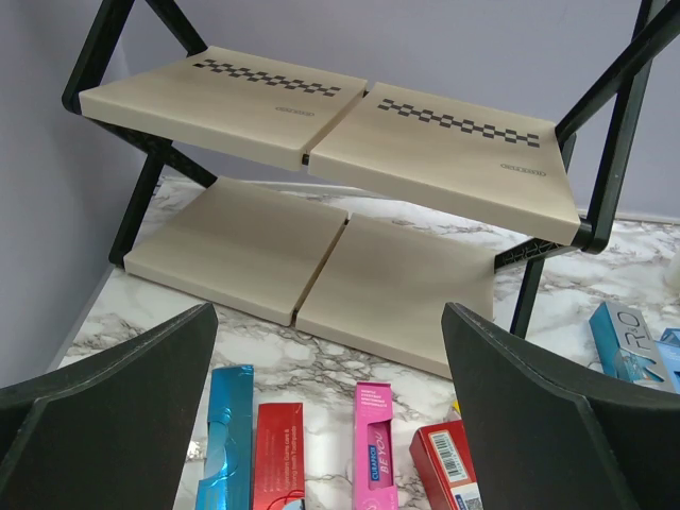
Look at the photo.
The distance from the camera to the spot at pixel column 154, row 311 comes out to 0.502m.
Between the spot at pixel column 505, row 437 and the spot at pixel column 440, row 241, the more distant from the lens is the spot at pixel column 440, row 241.
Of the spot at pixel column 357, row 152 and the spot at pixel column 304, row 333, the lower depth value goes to the spot at pixel column 357, row 152.
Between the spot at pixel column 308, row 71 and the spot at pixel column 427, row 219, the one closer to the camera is the spot at pixel column 308, row 71.
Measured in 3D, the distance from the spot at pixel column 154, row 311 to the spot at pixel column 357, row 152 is 0.317m.
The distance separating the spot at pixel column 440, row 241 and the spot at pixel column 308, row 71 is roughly 0.307m.
